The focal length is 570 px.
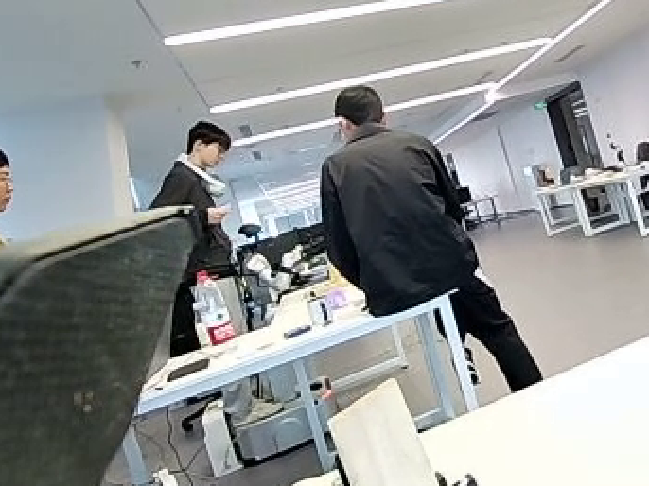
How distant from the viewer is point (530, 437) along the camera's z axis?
2.433 feet

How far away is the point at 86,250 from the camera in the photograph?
0.257 ft

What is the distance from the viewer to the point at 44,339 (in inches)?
2.84

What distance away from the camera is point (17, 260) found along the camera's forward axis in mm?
71

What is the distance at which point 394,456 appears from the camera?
276 mm

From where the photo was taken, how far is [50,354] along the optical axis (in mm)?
73

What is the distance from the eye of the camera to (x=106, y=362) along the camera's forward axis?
0.083 m

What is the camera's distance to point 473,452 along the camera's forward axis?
0.773 meters

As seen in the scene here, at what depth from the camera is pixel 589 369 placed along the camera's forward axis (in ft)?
2.852
